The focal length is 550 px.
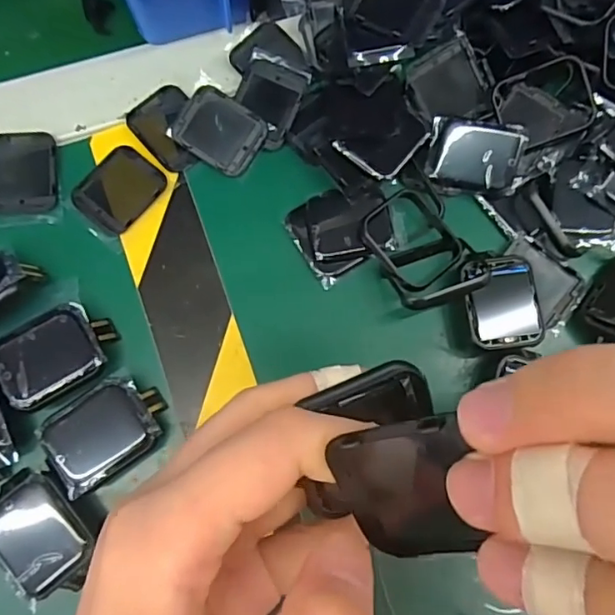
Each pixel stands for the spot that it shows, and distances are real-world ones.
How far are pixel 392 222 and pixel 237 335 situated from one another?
3.61 inches

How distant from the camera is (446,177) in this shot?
10.62 inches

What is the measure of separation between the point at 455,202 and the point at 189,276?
136 mm

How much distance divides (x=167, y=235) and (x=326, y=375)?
13.7 cm

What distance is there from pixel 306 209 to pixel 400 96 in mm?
76

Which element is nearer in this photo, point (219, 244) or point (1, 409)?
point (1, 409)

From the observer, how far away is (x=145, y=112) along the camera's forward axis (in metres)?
0.27

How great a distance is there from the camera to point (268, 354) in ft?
0.84

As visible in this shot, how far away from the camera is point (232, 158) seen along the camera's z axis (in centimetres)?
27.0

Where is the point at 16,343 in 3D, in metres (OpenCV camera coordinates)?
(-0.125, 0.016, 0.234)

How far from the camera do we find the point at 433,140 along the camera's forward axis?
26.8cm

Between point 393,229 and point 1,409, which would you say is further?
point 393,229

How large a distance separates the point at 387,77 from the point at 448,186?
0.06 metres

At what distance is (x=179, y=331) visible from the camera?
0.840ft

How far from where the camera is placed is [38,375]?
0.23m

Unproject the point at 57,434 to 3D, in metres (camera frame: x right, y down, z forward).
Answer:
(-0.103, 0.052, 0.225)

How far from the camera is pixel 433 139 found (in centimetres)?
26.8

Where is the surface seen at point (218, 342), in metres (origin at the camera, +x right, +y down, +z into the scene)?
(-0.041, 0.017, 0.256)

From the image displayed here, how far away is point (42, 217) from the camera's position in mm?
260

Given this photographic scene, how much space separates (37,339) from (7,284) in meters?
0.03

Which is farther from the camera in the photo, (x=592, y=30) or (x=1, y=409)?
(x=592, y=30)
